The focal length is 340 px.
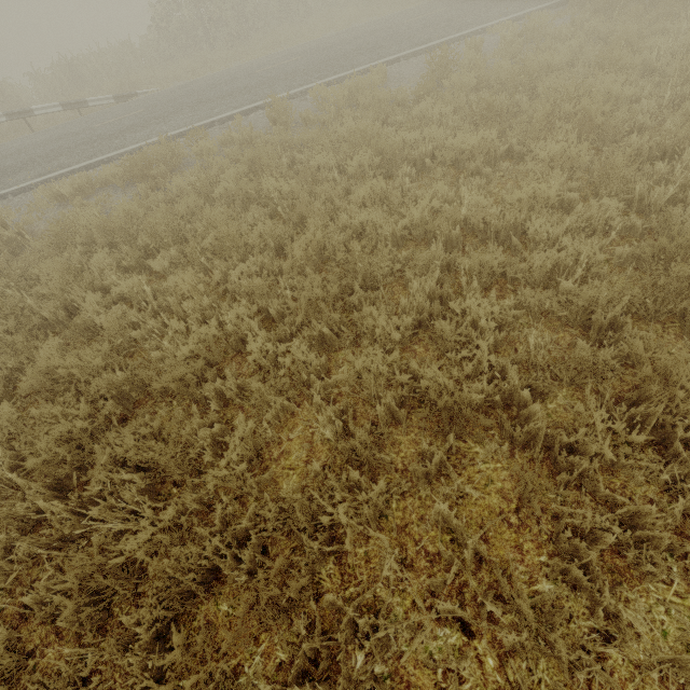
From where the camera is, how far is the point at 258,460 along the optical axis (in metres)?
3.08

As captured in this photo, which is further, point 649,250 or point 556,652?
point 649,250

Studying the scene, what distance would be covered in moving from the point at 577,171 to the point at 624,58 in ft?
11.5

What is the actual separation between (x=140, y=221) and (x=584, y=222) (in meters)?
7.06

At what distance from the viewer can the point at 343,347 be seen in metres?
3.83

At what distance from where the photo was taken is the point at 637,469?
2.40 meters

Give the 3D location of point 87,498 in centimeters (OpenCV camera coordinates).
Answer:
(-225, 135, 302)

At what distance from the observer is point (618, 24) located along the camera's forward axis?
26.0 feet

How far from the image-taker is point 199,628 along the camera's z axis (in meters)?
2.43

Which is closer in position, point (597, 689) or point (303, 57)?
point (597, 689)

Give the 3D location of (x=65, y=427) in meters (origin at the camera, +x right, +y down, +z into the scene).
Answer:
(-2.47, 0.73, 3.05)

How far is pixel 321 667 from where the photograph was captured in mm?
2084

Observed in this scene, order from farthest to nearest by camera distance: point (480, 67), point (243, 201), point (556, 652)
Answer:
point (480, 67), point (243, 201), point (556, 652)

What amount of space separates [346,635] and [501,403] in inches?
78.8

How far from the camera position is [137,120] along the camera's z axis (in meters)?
11.2

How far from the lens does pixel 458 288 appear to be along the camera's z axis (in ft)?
13.3

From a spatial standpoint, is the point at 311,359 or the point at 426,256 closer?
the point at 311,359

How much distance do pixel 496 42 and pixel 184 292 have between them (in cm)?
1132

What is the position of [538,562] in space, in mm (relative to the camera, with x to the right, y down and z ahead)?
(1283, 1440, 2287)

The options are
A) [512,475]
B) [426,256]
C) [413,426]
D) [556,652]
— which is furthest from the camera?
[426,256]

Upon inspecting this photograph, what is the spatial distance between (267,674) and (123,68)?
26538mm

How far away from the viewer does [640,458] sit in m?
2.56
